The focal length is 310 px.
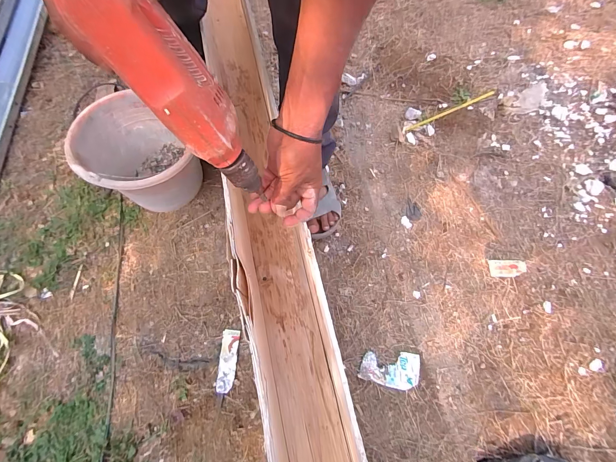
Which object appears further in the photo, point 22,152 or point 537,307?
point 22,152

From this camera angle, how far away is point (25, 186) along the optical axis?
86.9cm

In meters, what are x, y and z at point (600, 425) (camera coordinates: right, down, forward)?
(0.559, 0.373, 0.601)

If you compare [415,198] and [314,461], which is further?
[415,198]

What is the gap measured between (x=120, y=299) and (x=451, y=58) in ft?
3.819

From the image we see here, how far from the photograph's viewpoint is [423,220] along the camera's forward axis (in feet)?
2.518

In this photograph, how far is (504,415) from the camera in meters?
0.617

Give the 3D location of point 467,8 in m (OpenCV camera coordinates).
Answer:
(0.547, -0.762, 1.062)

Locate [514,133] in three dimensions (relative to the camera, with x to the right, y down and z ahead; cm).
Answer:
(55.0, -25.9, 83.2)

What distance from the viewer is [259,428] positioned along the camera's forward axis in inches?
24.40

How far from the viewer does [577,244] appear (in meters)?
0.707

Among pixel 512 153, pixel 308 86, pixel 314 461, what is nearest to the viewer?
pixel 308 86

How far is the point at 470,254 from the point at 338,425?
0.470 metres

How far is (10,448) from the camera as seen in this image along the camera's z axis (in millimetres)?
649

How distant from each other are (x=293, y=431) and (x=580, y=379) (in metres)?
0.581

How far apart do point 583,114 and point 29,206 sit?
1.531m

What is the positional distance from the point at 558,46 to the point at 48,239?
1.579 m

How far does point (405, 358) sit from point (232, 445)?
0.389 m

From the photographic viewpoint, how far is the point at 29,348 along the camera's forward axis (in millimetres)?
716

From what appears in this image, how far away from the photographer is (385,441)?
61.6 centimetres

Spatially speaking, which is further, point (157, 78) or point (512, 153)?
point (512, 153)

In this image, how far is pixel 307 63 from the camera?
317 mm

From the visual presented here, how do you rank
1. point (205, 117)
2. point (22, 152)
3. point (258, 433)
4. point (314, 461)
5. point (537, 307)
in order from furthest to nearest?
point (22, 152) > point (537, 307) > point (258, 433) > point (314, 461) > point (205, 117)
